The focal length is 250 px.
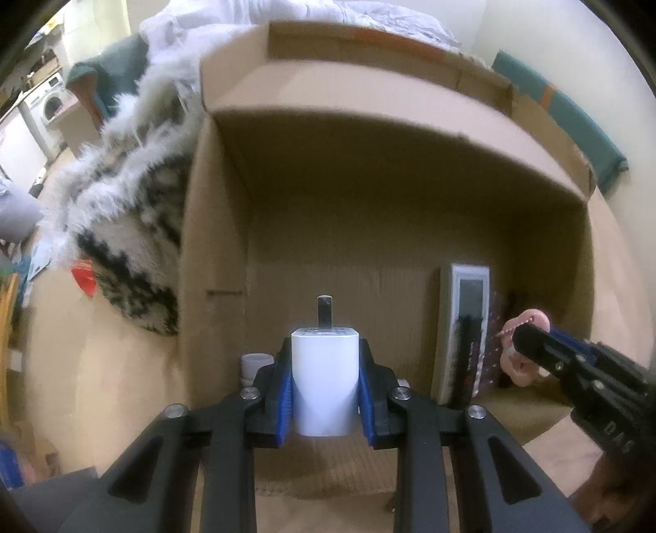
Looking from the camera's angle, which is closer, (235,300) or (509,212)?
(235,300)

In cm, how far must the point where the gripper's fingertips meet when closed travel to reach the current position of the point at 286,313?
6.5

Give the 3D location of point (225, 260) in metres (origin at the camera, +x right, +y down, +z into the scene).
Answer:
(-0.057, -0.010, 0.137)

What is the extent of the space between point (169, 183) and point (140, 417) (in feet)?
0.653

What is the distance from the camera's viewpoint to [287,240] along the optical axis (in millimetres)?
191

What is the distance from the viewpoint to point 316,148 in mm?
121

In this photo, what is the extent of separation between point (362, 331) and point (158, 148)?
210mm

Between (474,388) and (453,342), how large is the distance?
0.178 feet

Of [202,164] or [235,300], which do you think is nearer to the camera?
[202,164]

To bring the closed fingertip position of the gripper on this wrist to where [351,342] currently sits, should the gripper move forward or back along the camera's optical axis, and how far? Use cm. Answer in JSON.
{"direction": "back", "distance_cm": 3.5}

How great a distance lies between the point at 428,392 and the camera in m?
0.192

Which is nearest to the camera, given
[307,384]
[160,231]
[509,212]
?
[307,384]

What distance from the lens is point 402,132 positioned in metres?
0.102

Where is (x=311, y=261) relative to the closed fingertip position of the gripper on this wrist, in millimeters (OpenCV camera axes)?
(-10, -48, 62)

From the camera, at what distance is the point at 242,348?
17.7cm

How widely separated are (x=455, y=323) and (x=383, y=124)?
0.155 metres

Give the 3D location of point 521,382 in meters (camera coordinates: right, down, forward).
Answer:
(0.135, 0.071, 0.123)

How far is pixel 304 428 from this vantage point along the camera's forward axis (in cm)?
9.0

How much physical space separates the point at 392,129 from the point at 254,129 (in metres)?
0.065

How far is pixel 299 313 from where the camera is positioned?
0.622 feet

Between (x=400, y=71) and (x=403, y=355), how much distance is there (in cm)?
27.7

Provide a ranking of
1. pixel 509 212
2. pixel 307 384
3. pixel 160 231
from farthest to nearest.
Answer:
pixel 509 212 > pixel 160 231 > pixel 307 384

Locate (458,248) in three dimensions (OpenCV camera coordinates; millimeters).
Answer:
(120, -27, 204)

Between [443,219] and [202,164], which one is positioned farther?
[443,219]

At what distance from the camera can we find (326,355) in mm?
93

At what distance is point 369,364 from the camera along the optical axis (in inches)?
3.87

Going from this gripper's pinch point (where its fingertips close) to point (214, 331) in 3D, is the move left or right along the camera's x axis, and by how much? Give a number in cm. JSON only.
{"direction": "left", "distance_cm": 5.7}
